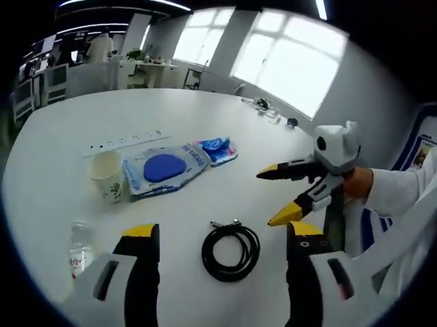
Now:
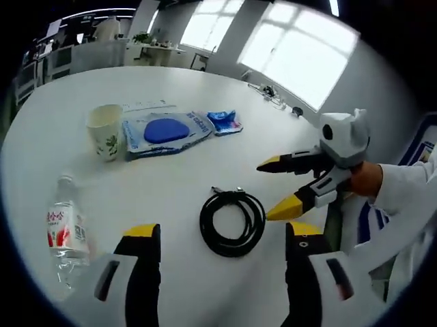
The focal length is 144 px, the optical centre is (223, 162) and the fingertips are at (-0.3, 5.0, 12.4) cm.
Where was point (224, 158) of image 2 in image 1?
[221, 190]
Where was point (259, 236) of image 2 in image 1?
[254, 262]
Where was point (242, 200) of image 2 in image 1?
[238, 232]
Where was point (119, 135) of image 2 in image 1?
[120, 179]
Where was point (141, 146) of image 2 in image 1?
[143, 187]
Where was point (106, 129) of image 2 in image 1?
[109, 179]
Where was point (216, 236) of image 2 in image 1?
[216, 264]
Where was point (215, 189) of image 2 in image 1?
[214, 224]
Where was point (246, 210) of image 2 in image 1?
[242, 239]
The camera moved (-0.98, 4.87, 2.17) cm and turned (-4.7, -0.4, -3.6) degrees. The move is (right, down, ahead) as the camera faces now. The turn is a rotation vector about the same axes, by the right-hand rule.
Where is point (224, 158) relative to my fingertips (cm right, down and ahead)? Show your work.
Match in image 1: (221, 190)
Lens distortion: small
Corrected for the turn = (221, 190) rotated by (4.7, 0.4, 3.6) degrees = (221, 178)
Disparity in y = 178 - 158 = 20 px
Pixels from centre = 178 - 162 = 16 px
Depth = (focal length × move down - pixels from centre × move ahead) / disparity = (144 × 4.87 - 16 × 2.17) / 20 = (701.28 - 34.72) / 20 = 666.56 / 20 = 33.3 cm
Right of the camera ≈ 0.4 cm
Down from the camera ≈ -0.9 cm
From the fingertips = (right, down, depth) - fingertips = (0.4, -0.9, 33.3) - (-0.3, 5.0, 12.4) = (0.7, -5.9, 20.9) cm
Would closing now pinch that exact spot? no
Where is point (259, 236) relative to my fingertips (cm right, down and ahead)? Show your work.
Match in image 1: (254, 262)
Lens distortion: too large to triangulate
Depth ≈ 20.3 cm
Right of the camera ≈ 5.7 cm
Down from the camera ≈ 11.9 cm
From the fingertips = (right, down, depth) - fingertips = (5.7, 11.9, 20.3) - (-0.3, 5.0, 12.4) = (6.0, 6.9, 7.9) cm
Would closing now pinch that exact spot? no
